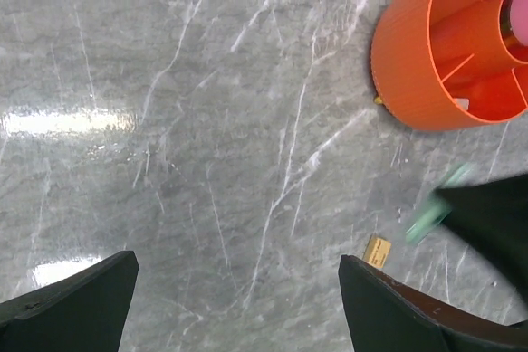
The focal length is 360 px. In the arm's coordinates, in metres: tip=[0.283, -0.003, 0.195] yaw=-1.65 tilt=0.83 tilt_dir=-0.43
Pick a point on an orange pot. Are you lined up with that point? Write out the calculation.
Orange pot: pixel (440, 54)
Where the gripper would land, going straight down: (173, 215)
Gap right in the image ≈ 0.229 m
Gap up in the image ≈ 0.149 m
Image right, in the arm's axes = (cos(yaw), sin(yaw)) = (cos(-1.65), sin(-1.65)) = (-0.079, -0.997)
Image up, in the arm's axes = (-sin(yaw), cos(yaw)) = (0.997, -0.079)
Move = gap right · image right + gap up · image up = 0.229 · (-0.079, -0.997) + 0.149 · (0.997, -0.079) = (0.130, -0.240) m
New position = tip + move = (0.283, -0.003) + (0.130, -0.240) = (0.413, -0.243) m
Length of the move = √(0.130² + (-0.240)²) = 0.273 m
Lined up (within 0.02 m)? 0.273 ≥ 0.02, so no
